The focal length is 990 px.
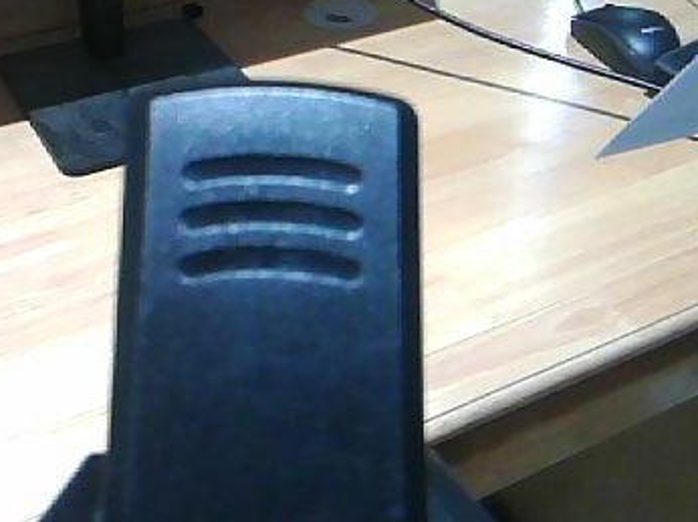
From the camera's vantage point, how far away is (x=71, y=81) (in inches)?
29.62

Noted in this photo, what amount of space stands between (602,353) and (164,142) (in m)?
0.51

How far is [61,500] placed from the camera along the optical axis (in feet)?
0.34

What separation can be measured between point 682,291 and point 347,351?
1.824ft

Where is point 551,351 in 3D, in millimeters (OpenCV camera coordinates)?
(113, 51, 569)

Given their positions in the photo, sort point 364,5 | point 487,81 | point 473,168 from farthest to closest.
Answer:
1. point 364,5
2. point 487,81
3. point 473,168

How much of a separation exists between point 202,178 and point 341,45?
0.76 m

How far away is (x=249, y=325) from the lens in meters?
0.10

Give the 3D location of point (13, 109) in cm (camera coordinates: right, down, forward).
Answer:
(-25.2, -11.4, 73.0)

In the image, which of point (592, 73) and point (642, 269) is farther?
point (592, 73)

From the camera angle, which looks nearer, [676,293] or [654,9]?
[676,293]

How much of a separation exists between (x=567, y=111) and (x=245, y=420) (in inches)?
27.94

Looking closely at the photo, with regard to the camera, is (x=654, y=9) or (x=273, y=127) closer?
(x=273, y=127)

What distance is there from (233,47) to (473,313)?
35.8 cm

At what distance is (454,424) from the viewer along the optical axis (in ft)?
1.74

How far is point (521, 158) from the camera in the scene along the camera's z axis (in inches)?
28.31

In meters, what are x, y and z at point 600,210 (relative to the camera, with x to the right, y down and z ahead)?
(0.164, -0.033, 0.674)

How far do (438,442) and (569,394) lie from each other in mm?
110

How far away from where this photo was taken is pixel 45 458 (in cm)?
48.0

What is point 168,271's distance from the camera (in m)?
0.10

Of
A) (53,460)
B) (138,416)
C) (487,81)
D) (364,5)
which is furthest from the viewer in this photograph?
(364,5)

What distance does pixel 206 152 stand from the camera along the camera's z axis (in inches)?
3.97

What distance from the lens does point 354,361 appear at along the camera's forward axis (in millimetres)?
98
